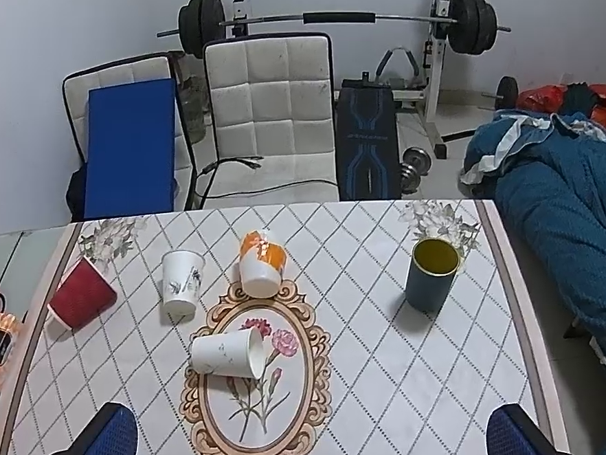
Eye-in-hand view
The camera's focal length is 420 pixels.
1. Once the picture is rotated 180 degrees, which would have the larger top-origin y pixel value, the white paper cup seen at (227, 355) or the dark blue cup seen at (431, 274)?
the dark blue cup
2. Suppose you trimmed away the right half of the picture. Would most of the dark blue cup seen at (431, 274) remain?
no
3. If the dark blue cup seen at (431, 274) were turned to face the white paper cup seen at (227, 355), would it be facing to the right or left in the photo?
left
